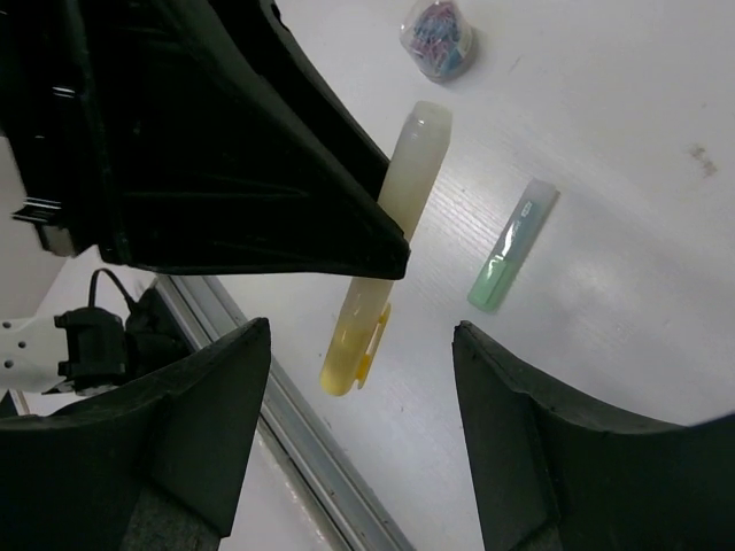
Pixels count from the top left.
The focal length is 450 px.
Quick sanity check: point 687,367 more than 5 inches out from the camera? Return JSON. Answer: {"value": true}
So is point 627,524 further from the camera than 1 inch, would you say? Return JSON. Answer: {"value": true}
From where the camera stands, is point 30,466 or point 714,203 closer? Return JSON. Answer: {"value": "point 30,466"}
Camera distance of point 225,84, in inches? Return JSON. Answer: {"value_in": 4.1}
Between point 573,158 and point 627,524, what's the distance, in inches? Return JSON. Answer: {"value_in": 14.4}
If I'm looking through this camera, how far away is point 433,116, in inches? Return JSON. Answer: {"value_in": 4.9}
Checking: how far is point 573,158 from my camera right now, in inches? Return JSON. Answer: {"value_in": 14.6}
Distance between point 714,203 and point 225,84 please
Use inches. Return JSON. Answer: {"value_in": 13.8}
